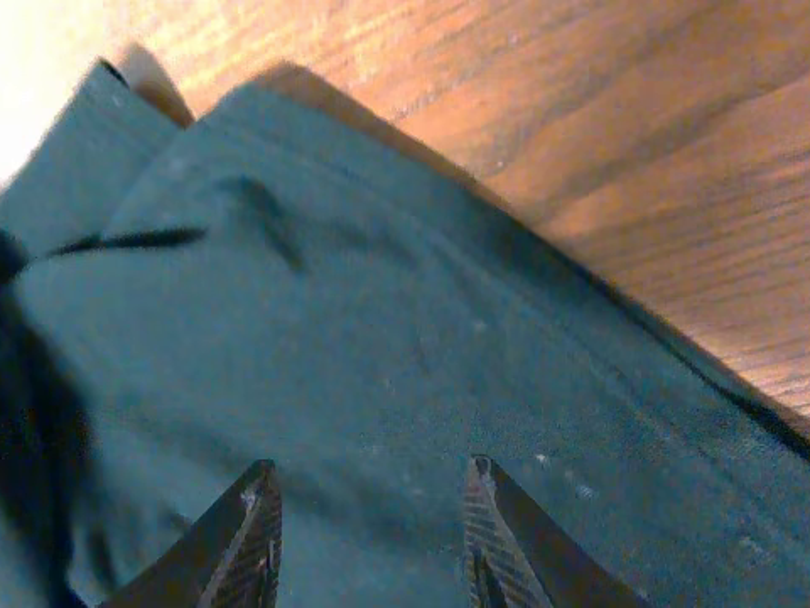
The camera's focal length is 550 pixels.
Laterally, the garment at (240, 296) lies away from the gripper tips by 5 centimeters to the left.
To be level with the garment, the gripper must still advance 12 centimeters.
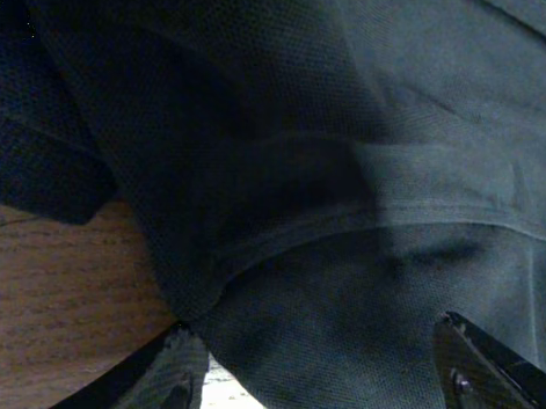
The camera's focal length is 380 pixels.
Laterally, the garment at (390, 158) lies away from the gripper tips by 2 centimeters to the right.
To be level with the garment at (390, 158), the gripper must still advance 4 centimeters.
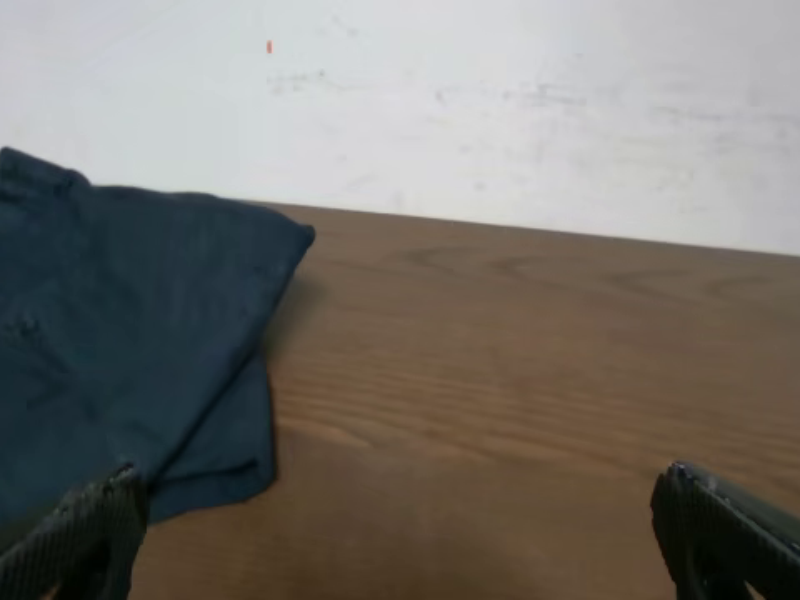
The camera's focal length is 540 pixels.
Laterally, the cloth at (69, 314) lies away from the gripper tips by 21 centimeters to the left.
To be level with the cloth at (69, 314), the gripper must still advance 23 centimeters.
